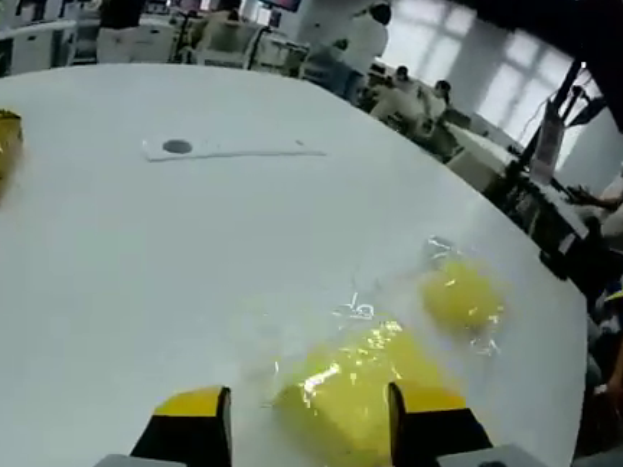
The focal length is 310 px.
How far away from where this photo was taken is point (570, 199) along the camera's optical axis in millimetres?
1191

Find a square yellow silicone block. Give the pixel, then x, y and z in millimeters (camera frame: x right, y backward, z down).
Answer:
[345, 401], at (18, -142, 88)

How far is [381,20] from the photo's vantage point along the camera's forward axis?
9.486 feet

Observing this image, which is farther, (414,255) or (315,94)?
(315,94)

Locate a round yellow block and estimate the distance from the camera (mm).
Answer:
(460,297), 258 mm

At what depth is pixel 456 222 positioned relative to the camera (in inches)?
19.56

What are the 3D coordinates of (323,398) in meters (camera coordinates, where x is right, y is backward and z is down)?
(0.006, -0.140, 0.084)

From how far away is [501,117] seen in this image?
3.740 m

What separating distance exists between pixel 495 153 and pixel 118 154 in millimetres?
2274

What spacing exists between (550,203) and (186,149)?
33.25 inches

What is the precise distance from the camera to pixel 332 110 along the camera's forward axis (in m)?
0.806

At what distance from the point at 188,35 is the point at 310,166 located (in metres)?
2.901

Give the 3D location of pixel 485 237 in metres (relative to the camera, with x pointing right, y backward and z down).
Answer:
(0.321, -0.502, 0.004)

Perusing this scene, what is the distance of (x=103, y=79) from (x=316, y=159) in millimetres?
531

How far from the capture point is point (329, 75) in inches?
135.32

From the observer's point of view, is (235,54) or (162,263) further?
(235,54)

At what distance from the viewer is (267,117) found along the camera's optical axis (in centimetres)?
56.4

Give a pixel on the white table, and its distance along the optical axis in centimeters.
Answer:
[59,276], 16.9 centimeters

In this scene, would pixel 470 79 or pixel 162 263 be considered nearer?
pixel 162 263

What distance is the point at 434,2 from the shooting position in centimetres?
384.1
